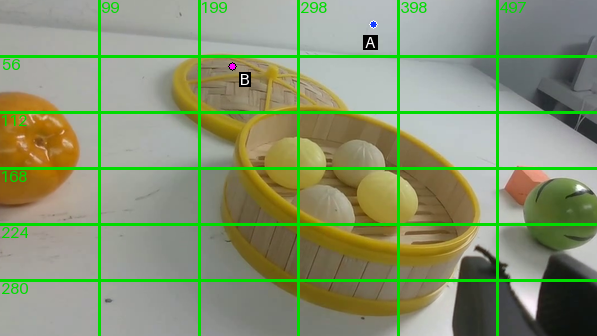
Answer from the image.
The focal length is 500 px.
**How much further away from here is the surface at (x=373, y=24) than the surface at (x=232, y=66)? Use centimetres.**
27.9 centimetres

